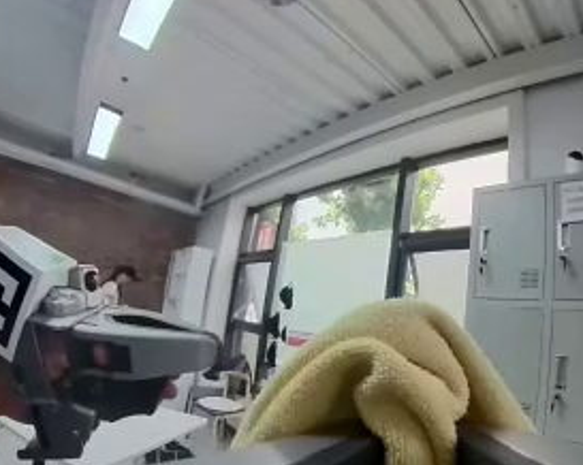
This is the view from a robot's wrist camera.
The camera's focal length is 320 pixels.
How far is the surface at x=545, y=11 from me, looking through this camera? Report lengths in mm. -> Around 1182mm.
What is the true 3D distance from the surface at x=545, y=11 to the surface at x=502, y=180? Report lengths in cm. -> Around 107.6cm.
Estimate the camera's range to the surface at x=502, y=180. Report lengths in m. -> Around 1.795m.
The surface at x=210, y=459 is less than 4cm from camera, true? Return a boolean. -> False
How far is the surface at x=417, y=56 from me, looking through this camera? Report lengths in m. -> Around 1.862m.
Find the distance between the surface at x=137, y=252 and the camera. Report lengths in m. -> Around 4.949m.
